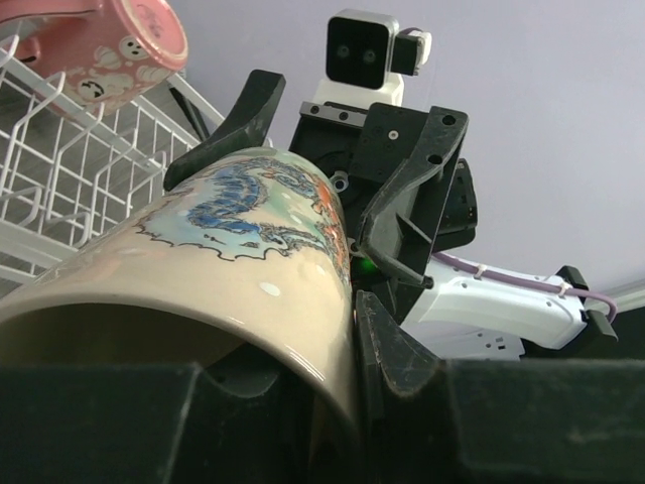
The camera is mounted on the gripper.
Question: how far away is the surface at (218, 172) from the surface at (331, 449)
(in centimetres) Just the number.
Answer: 9.8

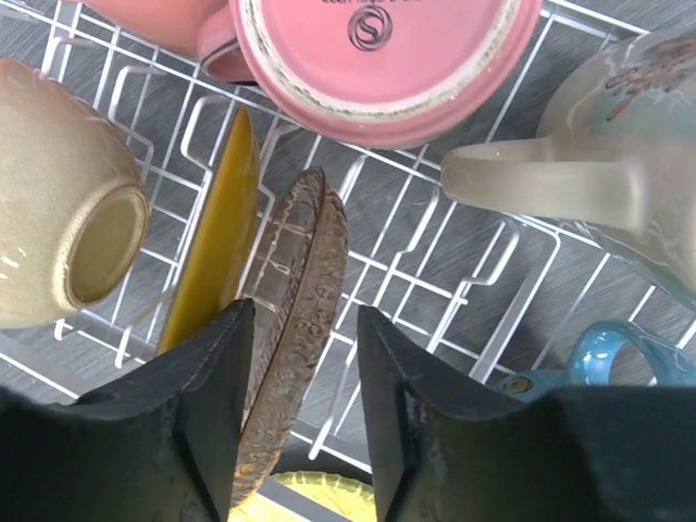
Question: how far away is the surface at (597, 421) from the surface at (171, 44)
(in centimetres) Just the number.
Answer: 22.9

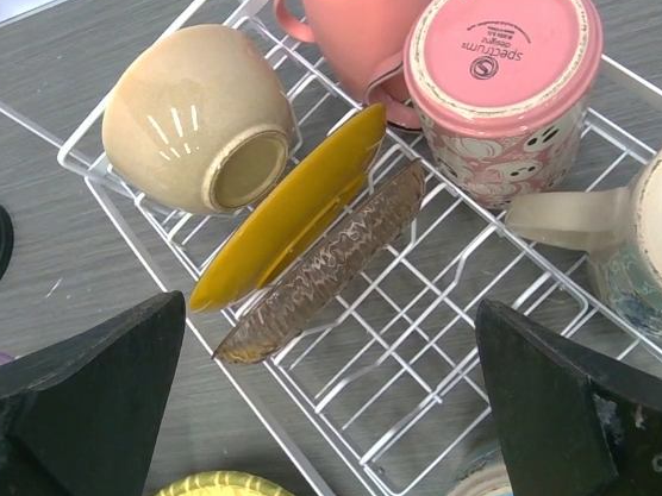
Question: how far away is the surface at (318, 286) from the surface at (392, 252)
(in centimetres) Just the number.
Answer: 15.4

